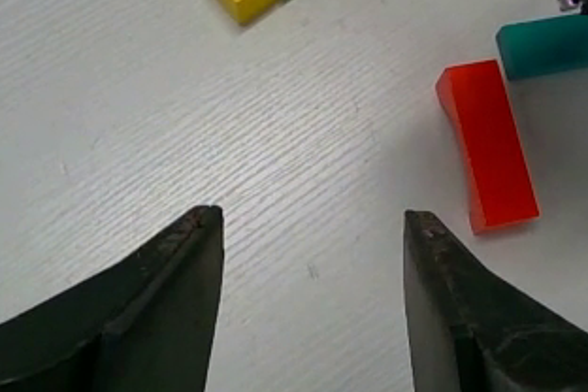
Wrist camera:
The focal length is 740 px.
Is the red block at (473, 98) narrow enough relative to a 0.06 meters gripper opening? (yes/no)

Yes

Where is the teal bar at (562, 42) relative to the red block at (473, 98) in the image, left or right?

right

